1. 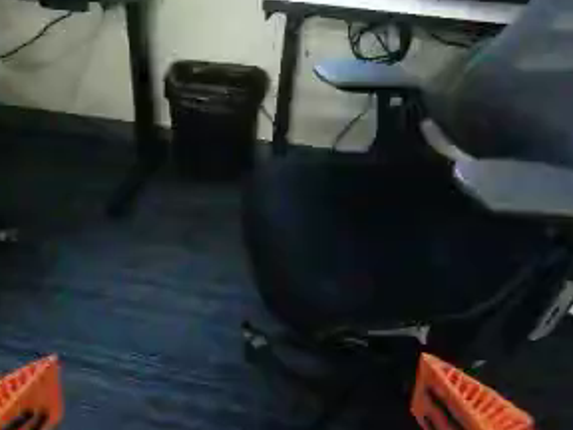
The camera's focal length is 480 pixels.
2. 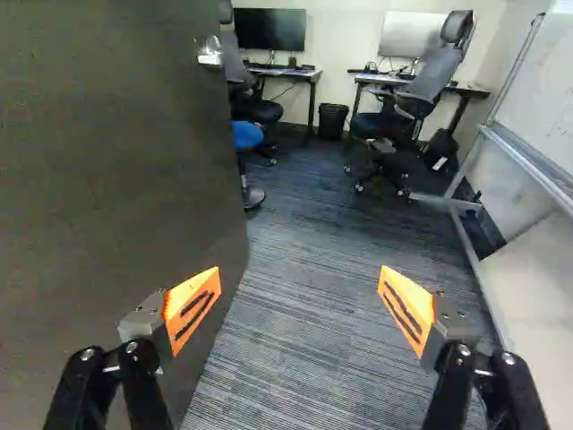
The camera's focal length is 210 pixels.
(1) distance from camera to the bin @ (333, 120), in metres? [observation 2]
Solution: 2.67 meters
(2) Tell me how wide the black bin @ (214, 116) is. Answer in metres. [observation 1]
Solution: 0.33 meters
